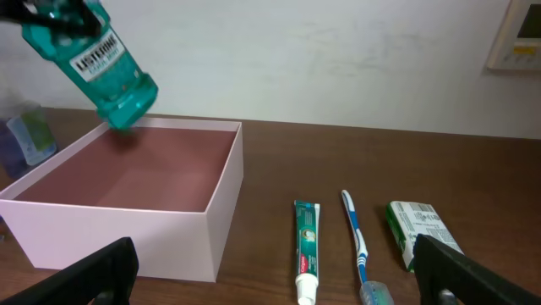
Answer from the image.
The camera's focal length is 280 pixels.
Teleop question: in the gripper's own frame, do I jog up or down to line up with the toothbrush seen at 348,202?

down

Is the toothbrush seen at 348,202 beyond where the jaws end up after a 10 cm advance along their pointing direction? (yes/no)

Yes.

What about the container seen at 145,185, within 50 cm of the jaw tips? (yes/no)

Yes.

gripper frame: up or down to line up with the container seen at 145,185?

down

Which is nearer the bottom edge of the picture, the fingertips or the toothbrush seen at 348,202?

The fingertips.

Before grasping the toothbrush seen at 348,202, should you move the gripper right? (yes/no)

Yes.

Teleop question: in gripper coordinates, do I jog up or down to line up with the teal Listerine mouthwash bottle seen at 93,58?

up

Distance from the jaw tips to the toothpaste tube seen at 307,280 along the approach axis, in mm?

112

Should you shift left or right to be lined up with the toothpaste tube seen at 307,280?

right

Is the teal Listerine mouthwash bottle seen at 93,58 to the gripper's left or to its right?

left

